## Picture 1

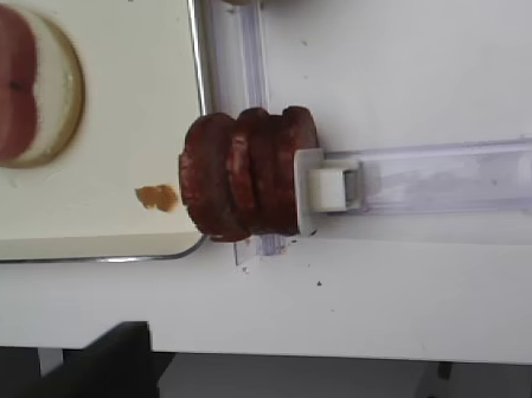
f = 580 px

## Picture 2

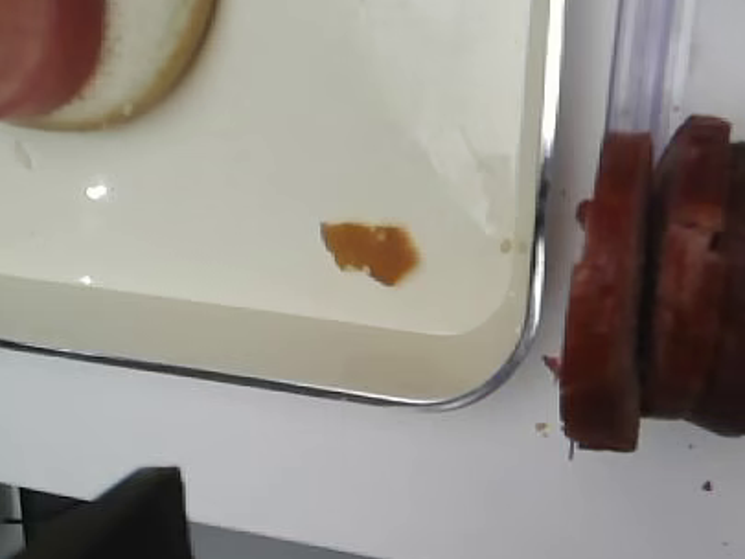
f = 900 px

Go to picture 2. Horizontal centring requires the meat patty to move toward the left.
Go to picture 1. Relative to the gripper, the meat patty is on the left.
